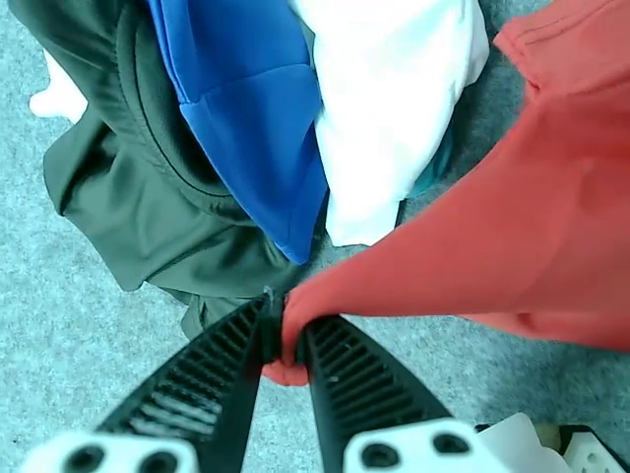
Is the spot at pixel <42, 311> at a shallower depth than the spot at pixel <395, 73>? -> No.
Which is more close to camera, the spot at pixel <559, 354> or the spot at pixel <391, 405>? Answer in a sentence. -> The spot at pixel <391, 405> is in front.
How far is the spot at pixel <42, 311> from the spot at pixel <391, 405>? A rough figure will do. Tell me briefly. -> About 397 millimeters, straight-line.
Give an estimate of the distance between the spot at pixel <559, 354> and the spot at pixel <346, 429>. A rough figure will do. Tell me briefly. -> About 219 millimeters apart.
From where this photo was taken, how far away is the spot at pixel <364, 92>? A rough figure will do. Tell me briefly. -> Approximately 236 millimeters.
